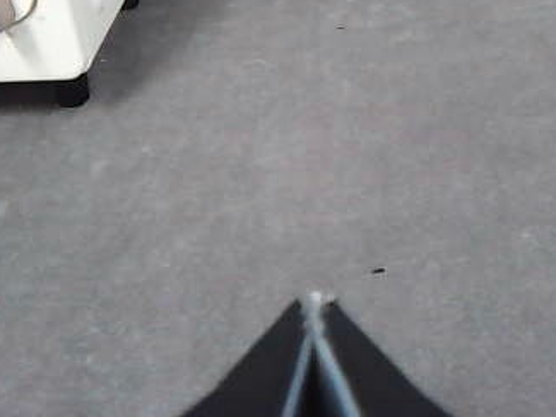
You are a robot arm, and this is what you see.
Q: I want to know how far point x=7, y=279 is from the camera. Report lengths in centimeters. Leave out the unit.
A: 32.7
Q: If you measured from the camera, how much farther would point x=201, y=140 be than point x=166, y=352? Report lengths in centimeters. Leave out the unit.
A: 11.7
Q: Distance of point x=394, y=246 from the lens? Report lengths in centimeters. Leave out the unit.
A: 32.8
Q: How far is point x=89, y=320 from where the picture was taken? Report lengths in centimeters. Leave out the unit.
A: 30.4
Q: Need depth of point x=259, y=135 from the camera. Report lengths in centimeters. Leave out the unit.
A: 40.7
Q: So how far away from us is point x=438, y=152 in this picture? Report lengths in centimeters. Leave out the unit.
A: 38.3
